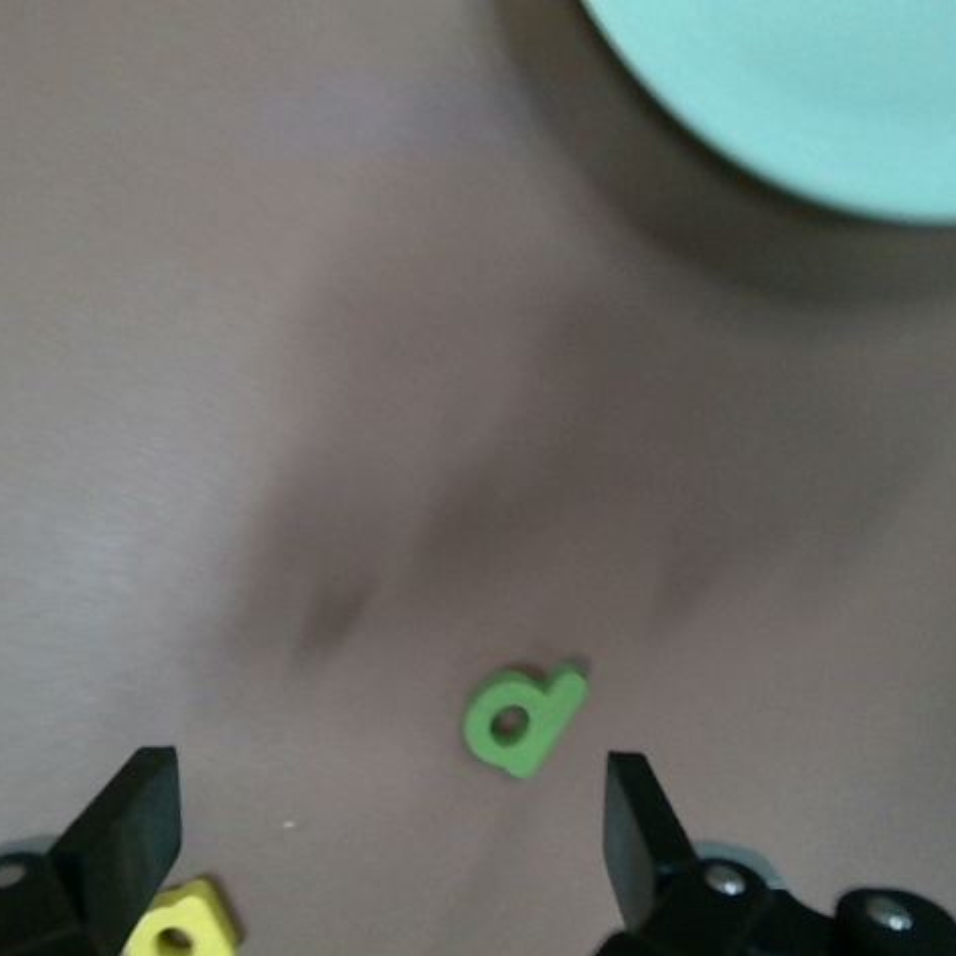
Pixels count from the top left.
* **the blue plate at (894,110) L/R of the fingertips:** right
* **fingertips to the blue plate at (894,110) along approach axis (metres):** 0.041
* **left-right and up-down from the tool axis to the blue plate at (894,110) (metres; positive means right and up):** 0.119, 0.148
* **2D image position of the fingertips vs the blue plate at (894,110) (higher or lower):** lower
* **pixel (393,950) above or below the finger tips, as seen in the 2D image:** below
